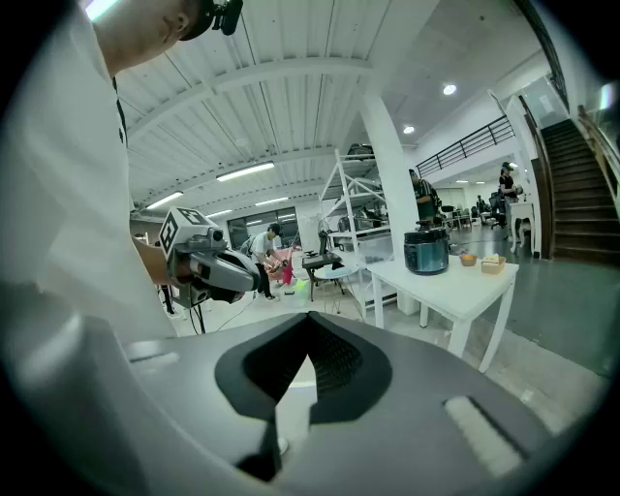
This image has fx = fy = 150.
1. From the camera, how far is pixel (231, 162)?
264.2 cm.
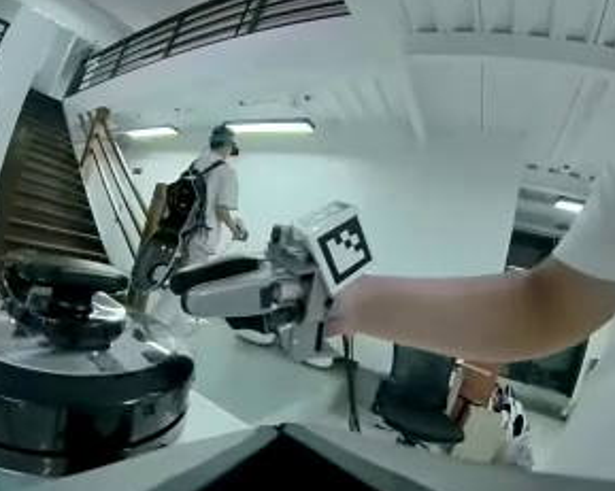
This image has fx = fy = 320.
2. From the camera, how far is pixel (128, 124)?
468.2 cm.
